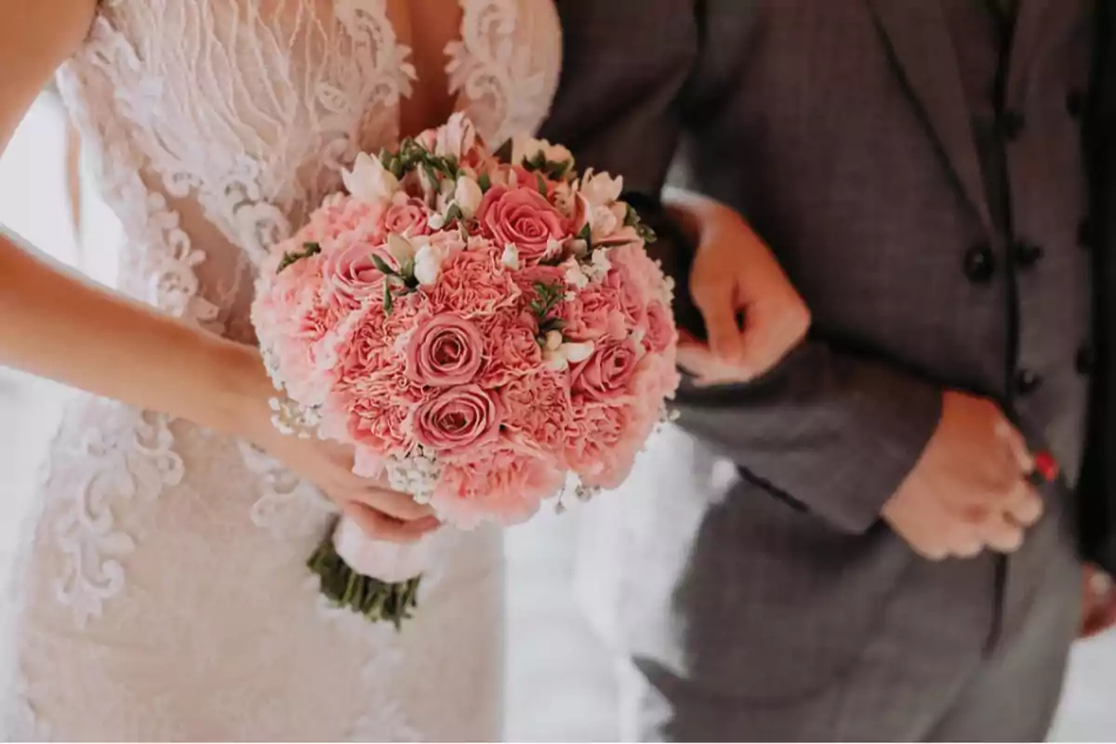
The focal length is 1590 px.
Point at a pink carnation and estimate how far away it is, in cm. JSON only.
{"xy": [497, 484], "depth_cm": 87.7}
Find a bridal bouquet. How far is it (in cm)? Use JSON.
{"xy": [467, 338], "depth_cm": 84.4}
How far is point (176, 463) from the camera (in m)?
1.037
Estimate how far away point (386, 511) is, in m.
1.007
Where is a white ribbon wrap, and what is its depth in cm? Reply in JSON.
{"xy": [379, 554], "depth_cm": 107.0}
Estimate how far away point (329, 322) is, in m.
0.877
